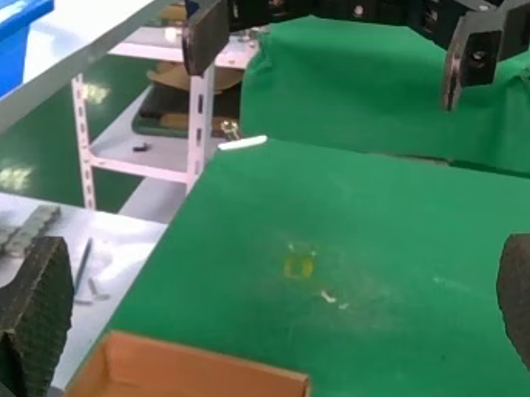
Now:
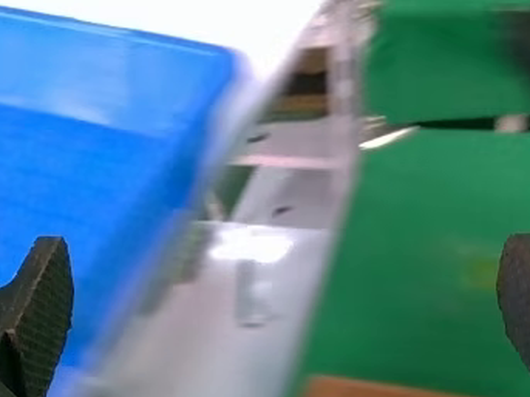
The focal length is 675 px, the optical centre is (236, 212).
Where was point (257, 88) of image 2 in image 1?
[87, 42]
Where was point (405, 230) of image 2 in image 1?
[238, 223]
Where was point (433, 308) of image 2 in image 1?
[246, 291]
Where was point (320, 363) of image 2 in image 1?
[125, 326]
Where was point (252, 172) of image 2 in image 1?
[136, 185]
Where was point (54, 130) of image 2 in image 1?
out of view
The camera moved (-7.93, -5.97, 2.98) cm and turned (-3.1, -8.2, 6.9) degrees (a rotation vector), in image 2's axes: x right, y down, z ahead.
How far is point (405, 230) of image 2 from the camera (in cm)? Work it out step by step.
In image 1: (238, 223)
Lens distortion: small
Without the rotation = (238, 223) rotated by (3.1, 8.2, -6.9) degrees = (334, 180)
Parallax in x = 334 - 405 = -71 px
Pixels from centre = 334 - 236 = 98 px
Depth = (focal length * move right - pixels from centre * move ahead) / parallax = (675 * (-7.93) - 98 * 2.98) / (-71) = (-5352.75 - 292.04) / (-71) = -5644.79 / (-71) = 79.5 cm
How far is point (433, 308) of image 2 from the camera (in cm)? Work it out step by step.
In image 1: (246, 291)
Lens distortion: small
Without the rotation = (246, 291) rotated by (3.1, 8.2, -6.9) degrees = (350, 247)
Parallax in x = 350 - 433 = -83 px
Pixels from centre = 350 - 236 = 114 px
Depth = (focal length * move right - pixels from centre * move ahead) / parallax = (675 * (-7.93) - 114 * 2.98) / (-83) = (-5352.75 - 339.72) / (-83) = -5692.47 / (-83) = 68.6 cm
